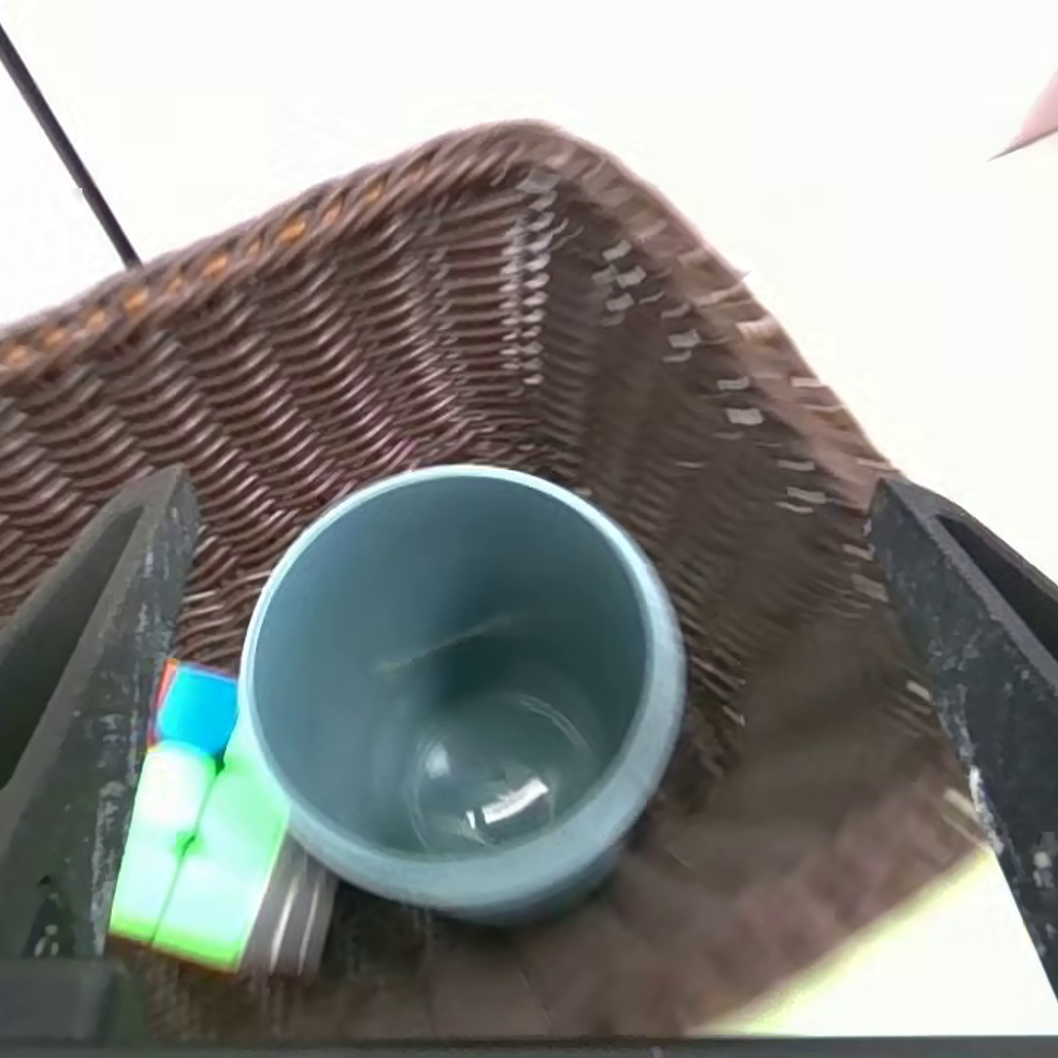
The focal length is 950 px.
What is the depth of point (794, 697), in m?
0.221
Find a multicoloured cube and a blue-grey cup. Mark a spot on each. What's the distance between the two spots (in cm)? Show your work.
Multicoloured cube: pixel (188, 866), depth ≈ 19.1 cm
Blue-grey cup: pixel (459, 689), depth ≈ 25.2 cm
Offset across the image ≈ 6.1 cm
Depth offset = 25.2 - 19.1 = 6.1 cm
Distance = √(offset across the image² + depth offset²) = √(6.1² + 6.1²) = 8.6 cm
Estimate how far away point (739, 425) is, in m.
0.203
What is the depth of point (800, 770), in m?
0.204
